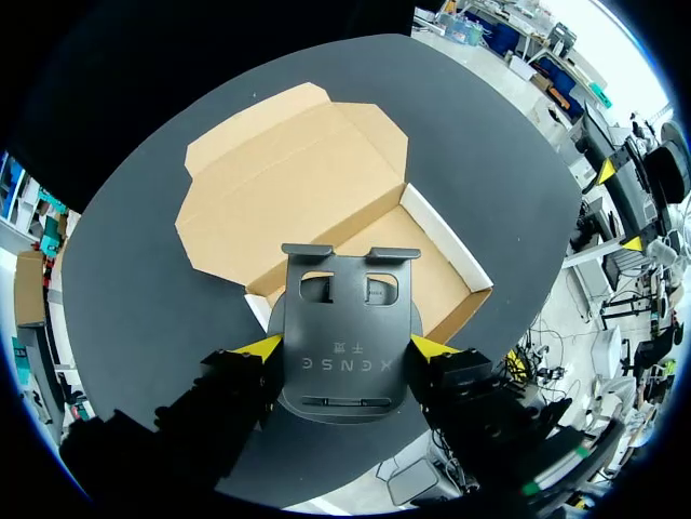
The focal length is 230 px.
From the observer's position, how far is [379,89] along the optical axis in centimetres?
32.4

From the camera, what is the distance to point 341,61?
1.158 feet

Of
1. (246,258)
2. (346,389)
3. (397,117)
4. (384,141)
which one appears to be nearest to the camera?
(346,389)

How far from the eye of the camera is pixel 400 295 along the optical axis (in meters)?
0.10

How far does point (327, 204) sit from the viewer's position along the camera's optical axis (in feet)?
0.68

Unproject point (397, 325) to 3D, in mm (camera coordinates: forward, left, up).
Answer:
(92, -22, -31)

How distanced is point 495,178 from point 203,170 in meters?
0.39

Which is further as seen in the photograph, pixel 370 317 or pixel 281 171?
pixel 281 171

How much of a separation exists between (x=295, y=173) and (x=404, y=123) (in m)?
0.20

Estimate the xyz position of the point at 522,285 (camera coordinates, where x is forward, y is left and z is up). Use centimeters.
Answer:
(23.8, -23.4, -4.3)

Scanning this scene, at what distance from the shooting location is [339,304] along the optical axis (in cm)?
9.2

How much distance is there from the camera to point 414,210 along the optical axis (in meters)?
0.24

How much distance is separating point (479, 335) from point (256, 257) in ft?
0.83

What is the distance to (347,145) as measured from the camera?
0.708ft

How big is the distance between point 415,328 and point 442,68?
57.3cm

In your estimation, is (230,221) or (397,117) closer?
(230,221)

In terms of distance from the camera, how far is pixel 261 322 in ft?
0.59

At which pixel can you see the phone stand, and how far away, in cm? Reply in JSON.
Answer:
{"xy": [343, 325], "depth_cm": 9.1}
